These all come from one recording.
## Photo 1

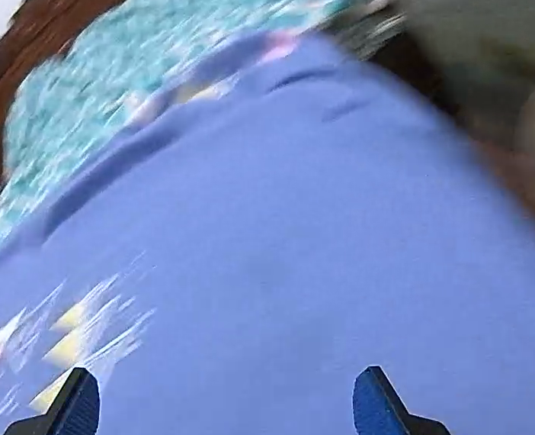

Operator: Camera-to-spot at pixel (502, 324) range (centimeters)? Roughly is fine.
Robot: 14 centimetres.
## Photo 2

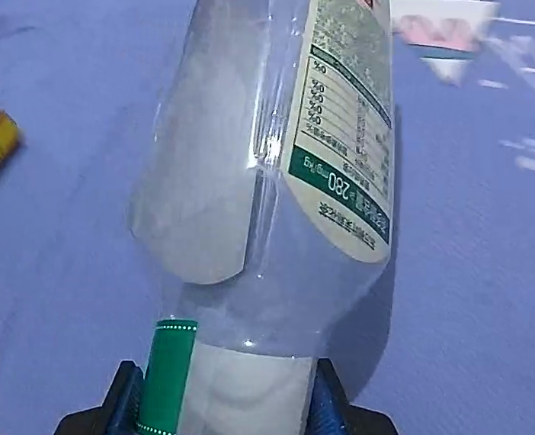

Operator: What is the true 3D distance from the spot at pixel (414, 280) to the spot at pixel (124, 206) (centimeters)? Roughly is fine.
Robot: 12 centimetres.
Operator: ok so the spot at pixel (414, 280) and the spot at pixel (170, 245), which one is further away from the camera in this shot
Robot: The spot at pixel (414, 280).
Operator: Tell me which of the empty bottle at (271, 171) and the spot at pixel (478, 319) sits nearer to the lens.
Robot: The empty bottle at (271, 171).
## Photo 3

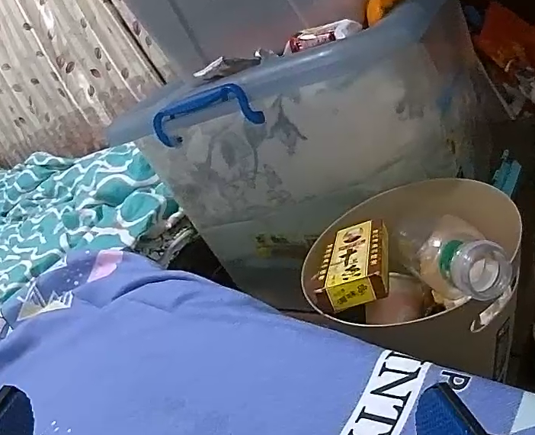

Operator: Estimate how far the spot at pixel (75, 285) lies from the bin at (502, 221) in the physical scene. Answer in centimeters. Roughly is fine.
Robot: 57 centimetres.
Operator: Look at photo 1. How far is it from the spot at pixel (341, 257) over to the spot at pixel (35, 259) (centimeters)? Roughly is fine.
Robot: 45 centimetres.
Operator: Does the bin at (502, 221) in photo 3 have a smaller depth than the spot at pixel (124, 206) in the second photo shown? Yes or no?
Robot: No.
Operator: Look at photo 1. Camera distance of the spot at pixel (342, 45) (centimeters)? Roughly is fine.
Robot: 55 centimetres.
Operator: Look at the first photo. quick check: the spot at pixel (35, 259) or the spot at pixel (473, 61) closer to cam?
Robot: The spot at pixel (473, 61).
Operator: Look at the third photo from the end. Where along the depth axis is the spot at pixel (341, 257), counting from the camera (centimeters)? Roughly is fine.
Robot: 22 centimetres.
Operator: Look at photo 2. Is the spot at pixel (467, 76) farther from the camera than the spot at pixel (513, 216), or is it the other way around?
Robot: The spot at pixel (467, 76).
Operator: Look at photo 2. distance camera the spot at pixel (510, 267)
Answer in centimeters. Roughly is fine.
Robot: 14 centimetres.
